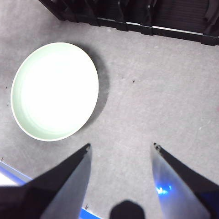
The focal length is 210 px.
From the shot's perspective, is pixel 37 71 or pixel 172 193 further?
pixel 37 71

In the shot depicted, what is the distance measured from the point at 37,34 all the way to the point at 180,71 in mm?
336

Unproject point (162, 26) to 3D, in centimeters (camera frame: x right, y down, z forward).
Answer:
(9.5, -15.0, 36.6)

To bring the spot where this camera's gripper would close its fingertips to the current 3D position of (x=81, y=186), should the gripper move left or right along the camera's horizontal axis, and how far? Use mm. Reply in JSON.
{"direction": "left", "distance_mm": 24}

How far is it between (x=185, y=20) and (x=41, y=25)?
0.319m

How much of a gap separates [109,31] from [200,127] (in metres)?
0.260

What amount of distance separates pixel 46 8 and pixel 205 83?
15.39 inches

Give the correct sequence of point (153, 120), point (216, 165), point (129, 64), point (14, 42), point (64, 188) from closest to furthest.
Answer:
1. point (64, 188)
2. point (216, 165)
3. point (153, 120)
4. point (129, 64)
5. point (14, 42)

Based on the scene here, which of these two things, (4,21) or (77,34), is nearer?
(77,34)

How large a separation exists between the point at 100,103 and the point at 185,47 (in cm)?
19.0

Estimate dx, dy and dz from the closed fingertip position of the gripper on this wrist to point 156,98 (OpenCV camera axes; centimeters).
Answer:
(7.6, -4.5, 23.6)

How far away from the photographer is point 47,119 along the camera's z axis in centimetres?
44.5

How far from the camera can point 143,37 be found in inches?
15.57

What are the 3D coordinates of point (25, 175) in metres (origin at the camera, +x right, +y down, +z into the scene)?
(-0.173, 0.138, 0.444)

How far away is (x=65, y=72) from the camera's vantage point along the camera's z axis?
0.446 m

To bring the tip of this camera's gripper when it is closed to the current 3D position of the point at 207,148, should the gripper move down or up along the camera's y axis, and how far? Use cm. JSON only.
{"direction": "down", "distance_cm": 3.9}

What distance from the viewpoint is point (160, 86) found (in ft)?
1.213

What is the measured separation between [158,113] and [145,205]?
0.529 feet

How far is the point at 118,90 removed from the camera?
39.9cm

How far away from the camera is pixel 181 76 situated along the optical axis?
35.9 centimetres

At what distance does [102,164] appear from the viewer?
38.9cm

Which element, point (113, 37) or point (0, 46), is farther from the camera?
point (0, 46)

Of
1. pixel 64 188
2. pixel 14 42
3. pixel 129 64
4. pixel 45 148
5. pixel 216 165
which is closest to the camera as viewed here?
pixel 64 188

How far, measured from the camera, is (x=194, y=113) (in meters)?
0.343

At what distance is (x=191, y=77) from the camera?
1.157ft

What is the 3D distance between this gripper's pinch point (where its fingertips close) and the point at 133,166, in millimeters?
248

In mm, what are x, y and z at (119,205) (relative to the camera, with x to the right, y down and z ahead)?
(6, 51, 109)
